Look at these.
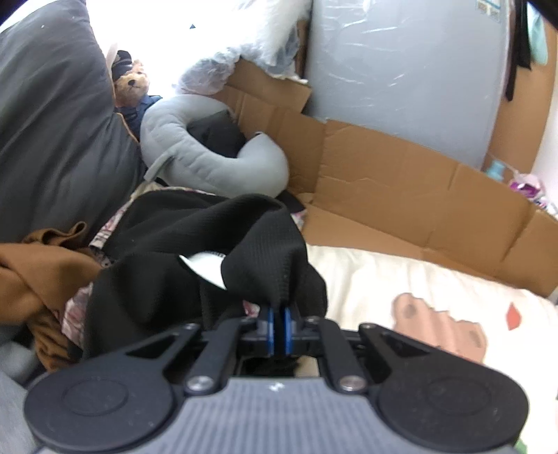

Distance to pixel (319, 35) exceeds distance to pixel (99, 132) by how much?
100 millimeters
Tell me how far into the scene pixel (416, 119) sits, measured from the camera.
424 millimeters
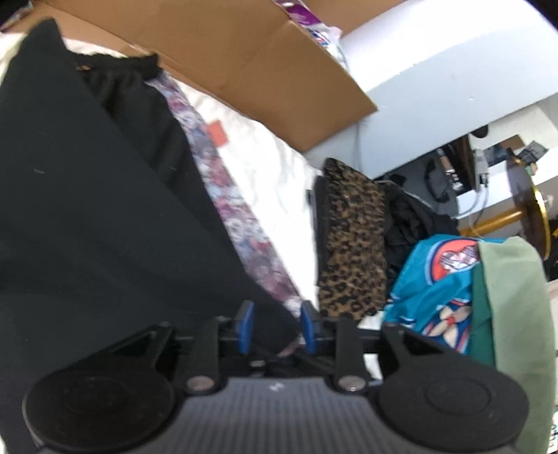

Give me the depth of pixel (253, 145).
442 millimeters
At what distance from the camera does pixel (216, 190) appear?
346 millimeters
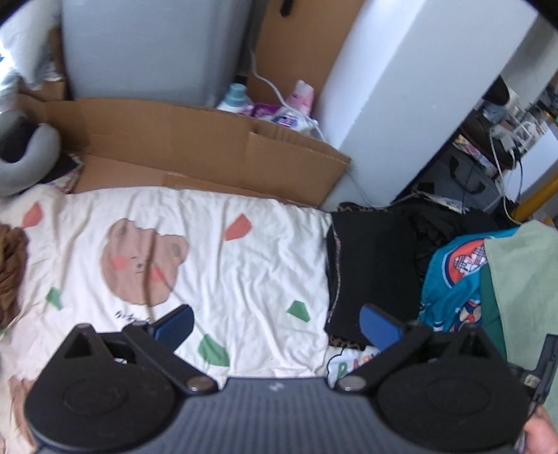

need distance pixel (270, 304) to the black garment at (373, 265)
248 millimeters
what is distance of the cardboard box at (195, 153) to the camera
602 millimeters
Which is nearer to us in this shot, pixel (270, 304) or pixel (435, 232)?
Pixel (270, 304)
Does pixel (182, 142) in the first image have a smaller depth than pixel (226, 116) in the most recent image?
Yes
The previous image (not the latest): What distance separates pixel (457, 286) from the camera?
465 millimeters
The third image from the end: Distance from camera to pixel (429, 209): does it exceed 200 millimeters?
Yes
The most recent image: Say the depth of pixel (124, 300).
450 millimeters
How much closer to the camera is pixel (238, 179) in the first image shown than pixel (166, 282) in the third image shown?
110 millimeters
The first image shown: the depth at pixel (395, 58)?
369 millimeters
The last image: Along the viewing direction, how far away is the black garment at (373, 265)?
559 millimeters
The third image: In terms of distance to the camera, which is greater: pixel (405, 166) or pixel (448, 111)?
Pixel (405, 166)
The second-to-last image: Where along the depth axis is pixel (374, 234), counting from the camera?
505 millimeters
